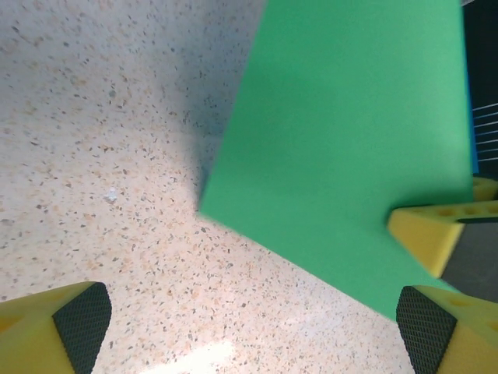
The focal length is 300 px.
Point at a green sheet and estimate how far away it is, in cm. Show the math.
Position in the image: (348, 130)
Endpoints: (238, 96), (471, 175)
Size in pixels = sqrt((471 - 238)**2 + (175 - 96)**2) = 246 px
Actual size ~ 14.1 cm
Depth = focal length * actual size / size in pixels = 300 * 14.1 / 246 = 17.2 cm
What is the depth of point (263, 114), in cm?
18.7
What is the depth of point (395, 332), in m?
0.39
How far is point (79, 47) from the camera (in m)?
0.20
